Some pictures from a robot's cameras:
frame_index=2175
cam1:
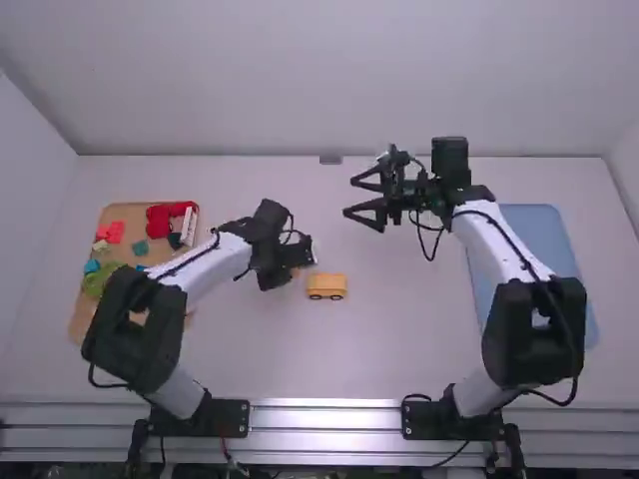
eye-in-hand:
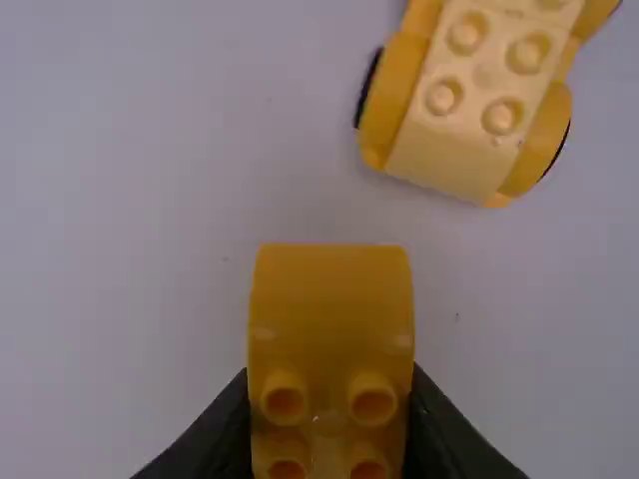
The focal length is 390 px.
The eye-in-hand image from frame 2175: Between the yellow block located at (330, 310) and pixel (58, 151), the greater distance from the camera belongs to pixel (58, 151).
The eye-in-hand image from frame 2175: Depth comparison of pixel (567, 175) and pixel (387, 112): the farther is pixel (567, 175).
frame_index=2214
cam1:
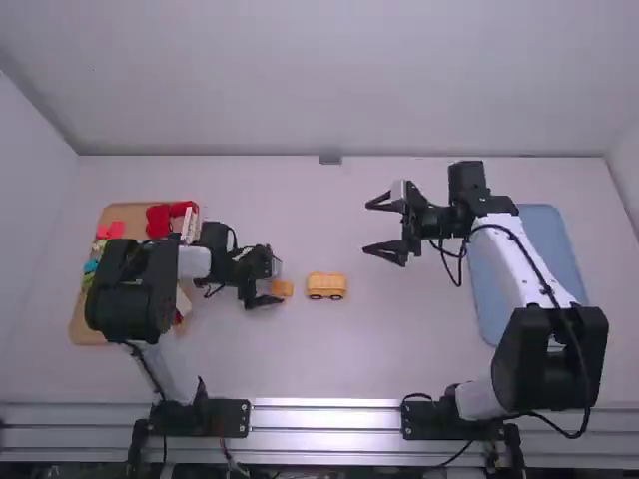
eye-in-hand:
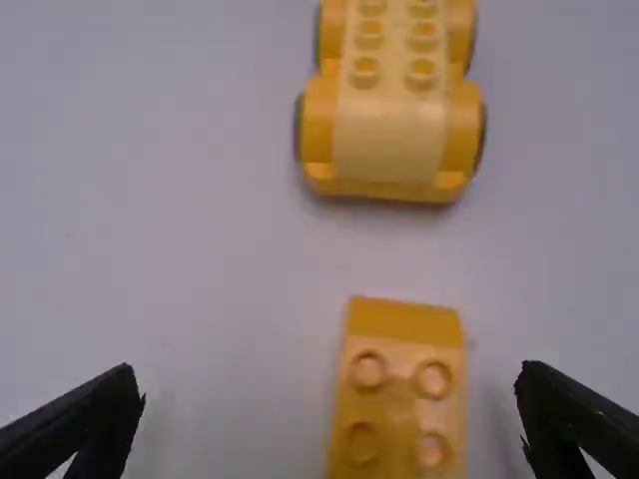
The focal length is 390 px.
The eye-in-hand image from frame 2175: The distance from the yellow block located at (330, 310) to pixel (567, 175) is 12 centimetres.
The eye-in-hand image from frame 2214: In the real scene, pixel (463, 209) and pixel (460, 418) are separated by 7 centimetres, point to point.
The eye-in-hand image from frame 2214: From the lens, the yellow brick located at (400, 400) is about 9 centimetres away.
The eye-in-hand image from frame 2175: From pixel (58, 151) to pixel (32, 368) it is 11 centimetres.
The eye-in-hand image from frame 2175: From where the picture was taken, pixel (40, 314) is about 18 centimetres away.
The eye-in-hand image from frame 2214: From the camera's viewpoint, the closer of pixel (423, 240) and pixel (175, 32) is pixel (423, 240).
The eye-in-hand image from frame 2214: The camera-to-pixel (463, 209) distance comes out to 14 centimetres.
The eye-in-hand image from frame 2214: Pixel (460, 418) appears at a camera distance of 9 centimetres.
